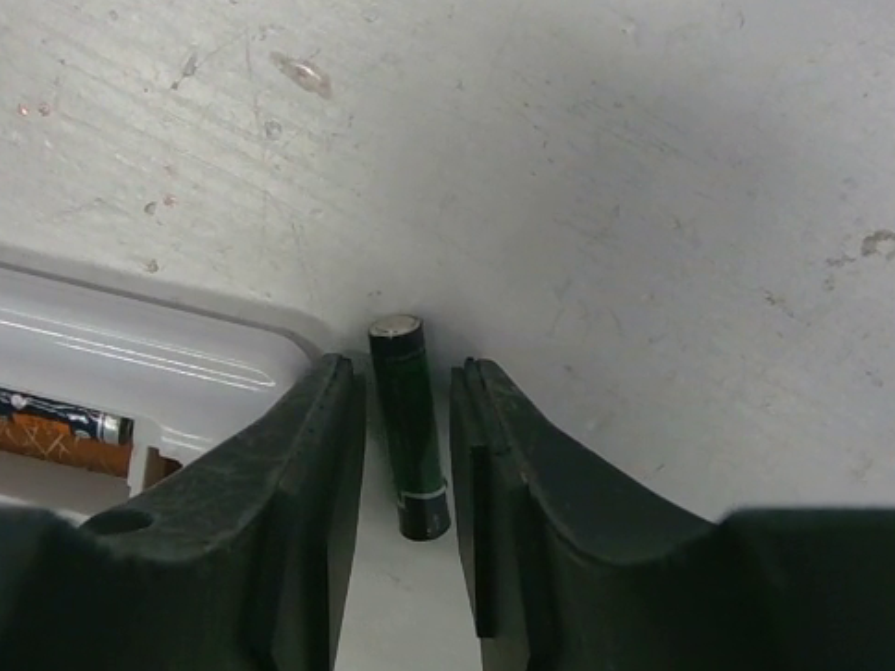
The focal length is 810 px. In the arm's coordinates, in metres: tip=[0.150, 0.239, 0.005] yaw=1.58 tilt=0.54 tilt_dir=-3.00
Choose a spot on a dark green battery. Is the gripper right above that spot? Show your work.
Dark green battery: pixel (396, 337)
Where the gripper would land: (405, 370)
Error right in the picture ≈ -0.001 m
Error up in the picture ≈ 0.009 m
Picture right, in the arm's axes = (cos(yaw), sin(yaw)) = (cos(1.58), sin(1.58)) = (-0.009, 1.000)
Picture up, in the arm's axes = (-sin(yaw), cos(yaw)) = (-1.000, -0.009)
Move = error right × picture right + error up × picture up = -0.001 × (-0.009, 1.000) + 0.009 × (-1.000, -0.009) = (-0.009, -0.001) m
Goal = tip + move = (0.150, 0.239) + (-0.009, -0.001) = (0.141, 0.238) m
Distance to move = √((-0.009)² + (-0.001)²) = 0.009 m
Lined up (within 0.02 m)? 0.009 < 0.02, so yes
